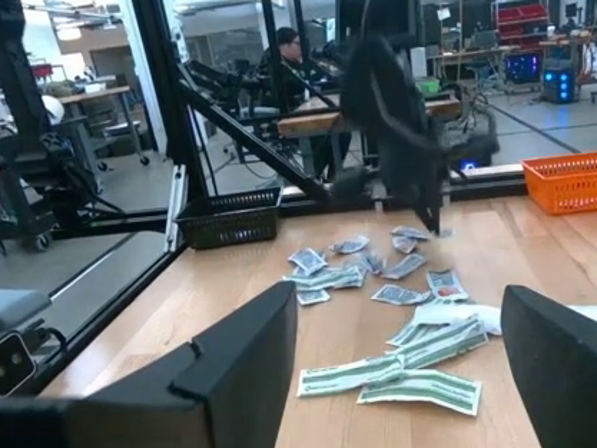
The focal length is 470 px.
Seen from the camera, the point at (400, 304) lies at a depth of 17.8 inches.
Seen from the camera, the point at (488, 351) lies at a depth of 14.0 inches.
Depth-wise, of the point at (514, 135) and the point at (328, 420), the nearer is the point at (328, 420).
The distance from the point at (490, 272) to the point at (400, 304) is 4.3 inches.
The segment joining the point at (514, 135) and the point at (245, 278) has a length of 123.6 inches.
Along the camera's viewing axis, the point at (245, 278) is 22.8 inches out.
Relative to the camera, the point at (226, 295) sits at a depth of 21.5 inches.
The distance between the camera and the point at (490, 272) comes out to 18.7 inches.
